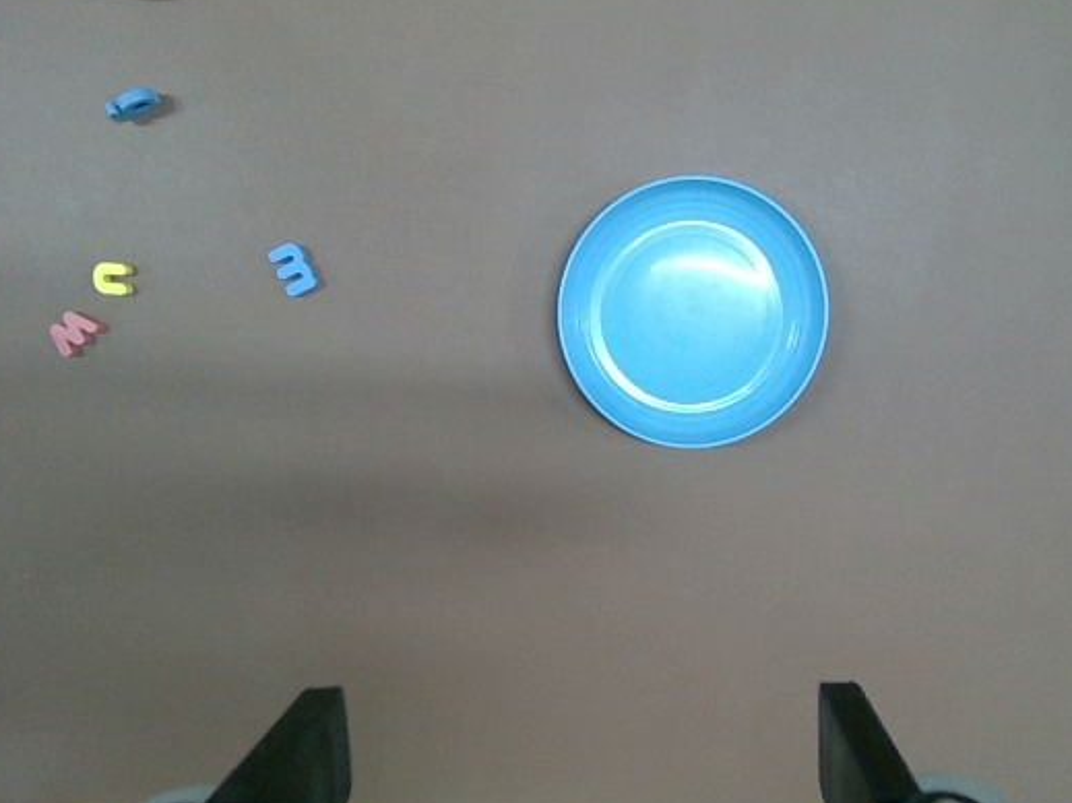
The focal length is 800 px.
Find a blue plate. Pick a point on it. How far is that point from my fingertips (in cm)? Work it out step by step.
Where the fingertips would meet: at (585, 696), depth ≈ 16.4 cm
Blue plate: at (690, 310), depth ≈ 60.0 cm
Ahead = object depth − fingertip depth = 60.0 − 16.4 = 43.6 cm
Right of the fingertips ≈ 5.0 cm
Down from the fingertips ≈ -13.1 cm
Total distance = √(ahead² + right² + down²) = √(43.6² + 5.0² + (-13.1)²) = 45.8 cm
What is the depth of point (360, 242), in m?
0.594
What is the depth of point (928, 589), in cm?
63.9
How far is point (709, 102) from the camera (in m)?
0.583
